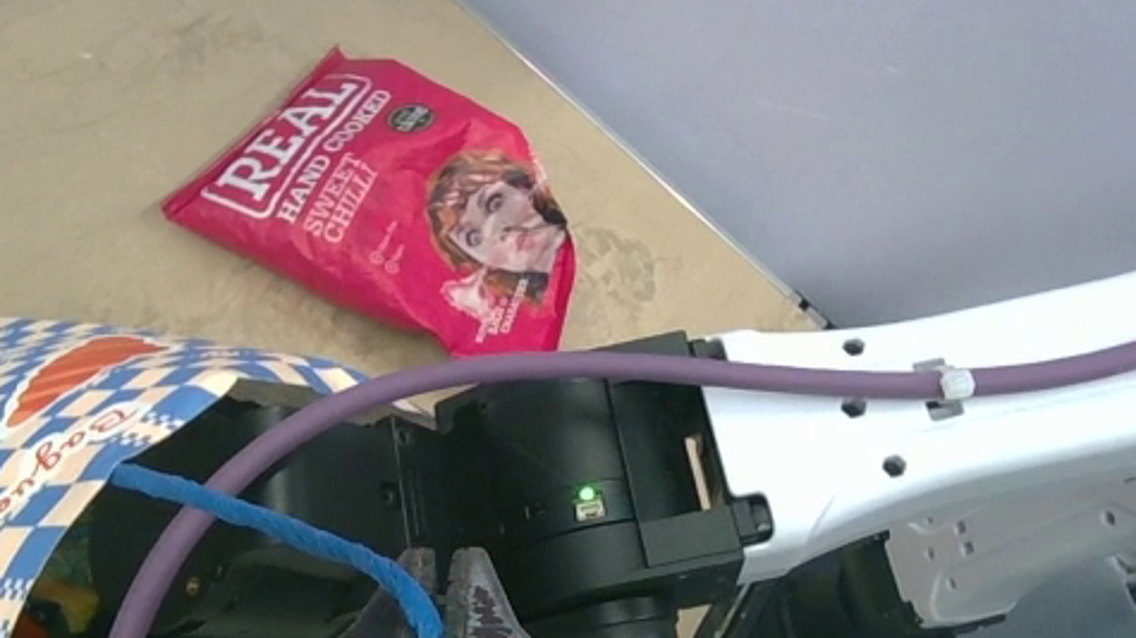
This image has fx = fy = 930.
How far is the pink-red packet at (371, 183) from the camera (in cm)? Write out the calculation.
Physical span ≈ 22.9 cm
Endpoints: (256, 127), (573, 283)
Span in pixels = √((573 - 256)² + (283 - 127)²) = 353 px
Distance from the camera = focal length · physical span / span in pixels = 930 · 22.9 / 353 = 60.3 cm
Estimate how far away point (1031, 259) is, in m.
0.693
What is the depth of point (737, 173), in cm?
78.8
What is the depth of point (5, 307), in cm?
52.8
